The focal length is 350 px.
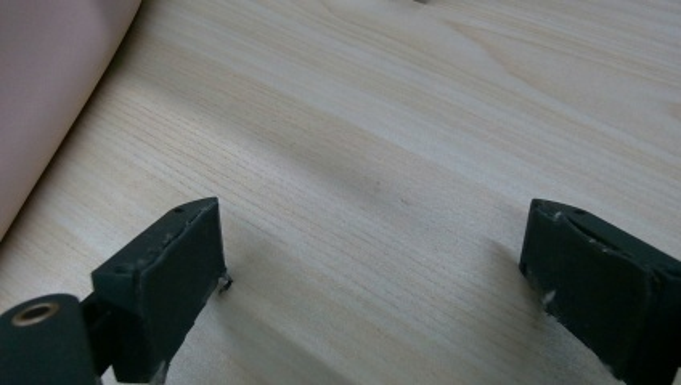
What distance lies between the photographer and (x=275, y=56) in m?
0.151

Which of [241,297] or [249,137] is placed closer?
[241,297]

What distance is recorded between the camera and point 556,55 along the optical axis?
0.485ft

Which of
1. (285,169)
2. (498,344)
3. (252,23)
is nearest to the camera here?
(498,344)

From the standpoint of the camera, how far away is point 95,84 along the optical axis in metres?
0.141

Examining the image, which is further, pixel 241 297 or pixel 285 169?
pixel 285 169

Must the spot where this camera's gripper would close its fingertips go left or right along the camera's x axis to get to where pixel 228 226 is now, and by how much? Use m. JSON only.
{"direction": "left", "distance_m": 0.047}

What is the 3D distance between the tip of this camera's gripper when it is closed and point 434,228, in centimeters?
2.4

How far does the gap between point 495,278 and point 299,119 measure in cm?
9.0

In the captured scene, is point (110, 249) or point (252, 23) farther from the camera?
point (252, 23)

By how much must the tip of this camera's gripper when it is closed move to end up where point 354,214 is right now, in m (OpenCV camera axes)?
(-0.004, 0.001, 0.007)

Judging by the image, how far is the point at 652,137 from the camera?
12.9 centimetres

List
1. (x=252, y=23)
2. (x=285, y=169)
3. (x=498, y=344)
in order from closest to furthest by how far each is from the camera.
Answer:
(x=498, y=344)
(x=285, y=169)
(x=252, y=23)

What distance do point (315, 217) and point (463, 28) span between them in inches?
4.33

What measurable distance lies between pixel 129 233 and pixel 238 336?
53 mm

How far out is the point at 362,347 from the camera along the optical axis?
0.100 meters

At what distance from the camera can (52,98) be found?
0.390 ft

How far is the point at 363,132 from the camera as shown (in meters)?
0.134

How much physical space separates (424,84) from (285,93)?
2.27 inches

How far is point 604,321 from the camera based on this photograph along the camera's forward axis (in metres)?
0.066

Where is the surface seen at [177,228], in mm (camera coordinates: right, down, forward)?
(-33, 7, 71)

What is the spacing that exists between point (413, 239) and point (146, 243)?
7.8 centimetres

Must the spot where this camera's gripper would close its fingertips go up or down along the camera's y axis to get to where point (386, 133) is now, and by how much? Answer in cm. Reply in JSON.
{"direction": "up", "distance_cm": 2.9}

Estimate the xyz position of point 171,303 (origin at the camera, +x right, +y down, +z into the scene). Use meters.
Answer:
(-0.032, 0.021, 0.066)

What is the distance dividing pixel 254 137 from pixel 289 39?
0.052m

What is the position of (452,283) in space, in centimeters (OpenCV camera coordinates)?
(3.5, 2.8, 10.8)

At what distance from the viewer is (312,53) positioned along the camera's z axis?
0.496 ft
